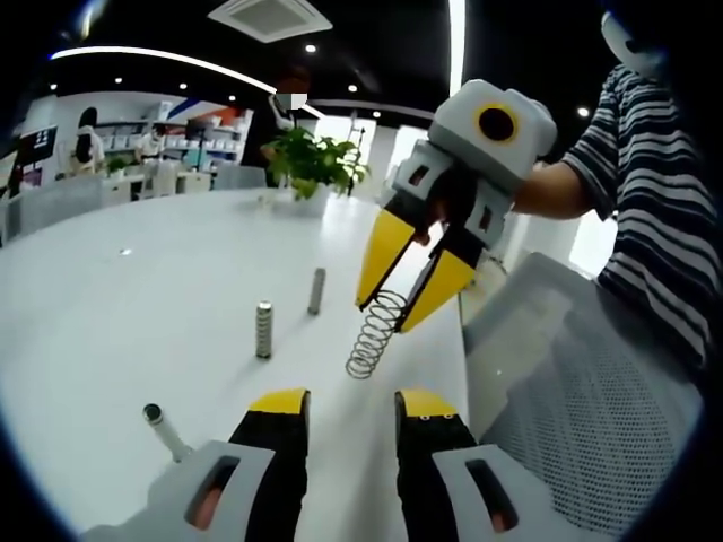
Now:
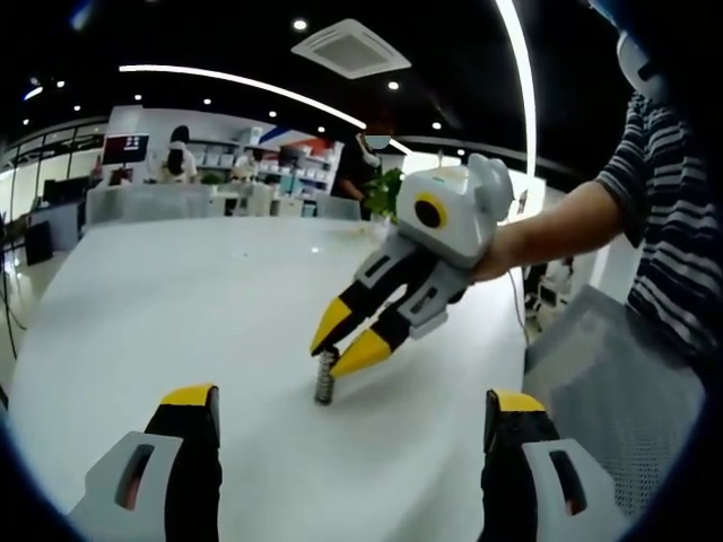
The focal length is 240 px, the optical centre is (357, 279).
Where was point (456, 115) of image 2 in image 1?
[375, 77]
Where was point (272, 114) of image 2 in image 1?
[183, 86]
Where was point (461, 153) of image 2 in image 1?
[377, 114]
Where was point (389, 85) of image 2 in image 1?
[306, 48]
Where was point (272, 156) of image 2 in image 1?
[181, 130]
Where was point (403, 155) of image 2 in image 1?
[316, 119]
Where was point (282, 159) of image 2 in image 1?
[189, 132]
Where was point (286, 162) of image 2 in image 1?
[193, 134]
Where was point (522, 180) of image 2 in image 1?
hidden
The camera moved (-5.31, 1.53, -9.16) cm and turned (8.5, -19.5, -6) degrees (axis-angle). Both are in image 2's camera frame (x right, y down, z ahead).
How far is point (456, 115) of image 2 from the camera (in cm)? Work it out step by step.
In image 1: (375, 77)
Lens distortion: too large to triangulate
Depth ≈ 321.2 cm
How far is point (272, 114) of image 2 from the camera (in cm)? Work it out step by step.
In image 1: (183, 86)
Lens distortion: too large to triangulate
Depth ≈ 396.3 cm
